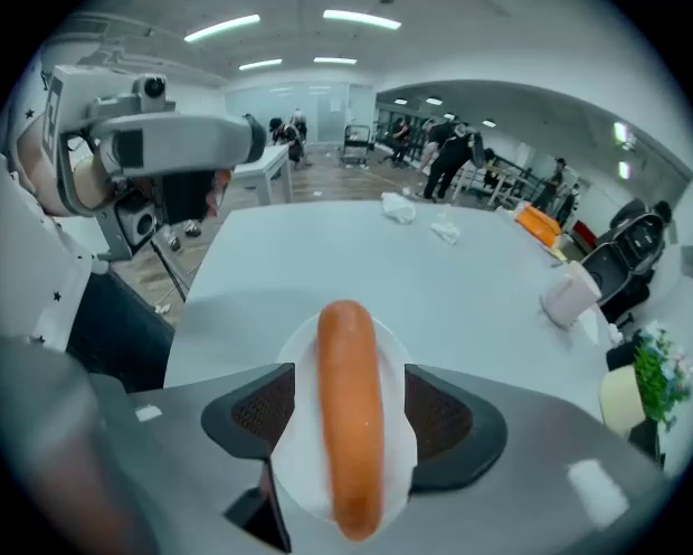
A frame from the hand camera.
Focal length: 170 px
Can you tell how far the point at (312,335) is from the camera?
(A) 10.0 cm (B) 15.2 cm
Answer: B
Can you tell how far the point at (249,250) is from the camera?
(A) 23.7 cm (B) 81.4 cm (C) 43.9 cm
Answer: A
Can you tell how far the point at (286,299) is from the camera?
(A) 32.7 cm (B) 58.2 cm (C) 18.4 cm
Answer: C
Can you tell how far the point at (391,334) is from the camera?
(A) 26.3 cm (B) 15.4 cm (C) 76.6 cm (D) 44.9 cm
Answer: B
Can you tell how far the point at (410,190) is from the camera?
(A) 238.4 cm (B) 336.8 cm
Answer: A
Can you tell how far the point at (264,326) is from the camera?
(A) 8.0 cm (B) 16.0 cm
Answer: B
